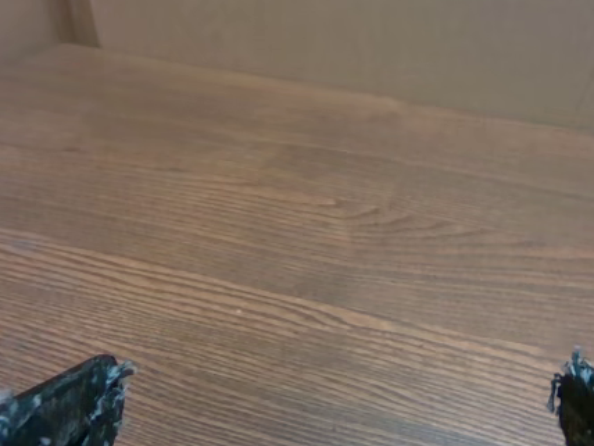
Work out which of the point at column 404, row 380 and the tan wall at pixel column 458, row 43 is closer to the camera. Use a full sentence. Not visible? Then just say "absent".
Of the two, the point at column 404, row 380 and the tan wall at pixel column 458, row 43, the one nearest the camera is the point at column 404, row 380.
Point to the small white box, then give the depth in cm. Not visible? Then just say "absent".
absent
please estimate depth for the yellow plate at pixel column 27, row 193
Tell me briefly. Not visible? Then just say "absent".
absent
